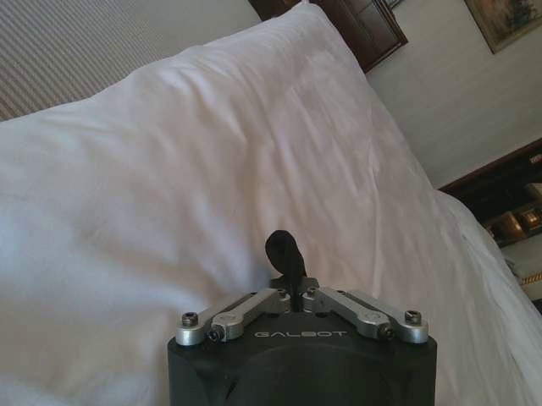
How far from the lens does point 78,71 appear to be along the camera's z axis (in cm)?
43.3

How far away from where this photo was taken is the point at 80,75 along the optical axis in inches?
17.03

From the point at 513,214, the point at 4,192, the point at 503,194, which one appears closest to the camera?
the point at 4,192

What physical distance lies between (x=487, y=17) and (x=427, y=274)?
3057mm

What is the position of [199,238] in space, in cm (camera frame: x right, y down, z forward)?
(-4.5, 1.8, 20.3)

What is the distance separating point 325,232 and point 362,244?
71mm

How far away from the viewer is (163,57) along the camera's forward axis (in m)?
0.605

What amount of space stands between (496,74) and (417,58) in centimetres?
68.4

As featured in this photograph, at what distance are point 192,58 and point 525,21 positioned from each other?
3.369 metres

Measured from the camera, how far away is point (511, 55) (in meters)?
2.790

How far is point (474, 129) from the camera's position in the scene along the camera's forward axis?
3159 mm

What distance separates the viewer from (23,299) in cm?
12.8

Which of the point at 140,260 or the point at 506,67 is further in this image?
the point at 506,67

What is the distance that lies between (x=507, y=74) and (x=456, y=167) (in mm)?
920

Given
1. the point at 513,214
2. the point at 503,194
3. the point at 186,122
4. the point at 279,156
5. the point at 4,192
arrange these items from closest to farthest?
1. the point at 4,192
2. the point at 186,122
3. the point at 279,156
4. the point at 513,214
5. the point at 503,194

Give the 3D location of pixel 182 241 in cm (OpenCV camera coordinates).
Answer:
(-5.2, 1.9, 19.3)

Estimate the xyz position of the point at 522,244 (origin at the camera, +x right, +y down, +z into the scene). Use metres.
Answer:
(1.798, 0.260, 2.394)

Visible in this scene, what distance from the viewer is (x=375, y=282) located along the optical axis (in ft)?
1.214

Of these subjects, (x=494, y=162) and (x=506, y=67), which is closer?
(x=506, y=67)

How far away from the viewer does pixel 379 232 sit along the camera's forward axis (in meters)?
0.450

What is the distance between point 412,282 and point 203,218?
1.274ft

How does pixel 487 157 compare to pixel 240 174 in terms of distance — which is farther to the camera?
pixel 487 157

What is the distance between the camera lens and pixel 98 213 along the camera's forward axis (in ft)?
0.536
